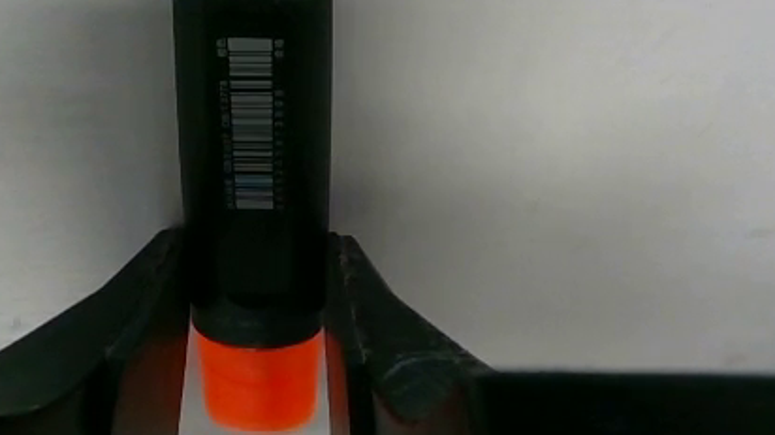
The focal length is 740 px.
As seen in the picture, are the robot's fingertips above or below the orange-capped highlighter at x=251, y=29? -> below
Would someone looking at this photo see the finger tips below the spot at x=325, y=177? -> yes
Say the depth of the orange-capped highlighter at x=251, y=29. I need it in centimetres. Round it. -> 11
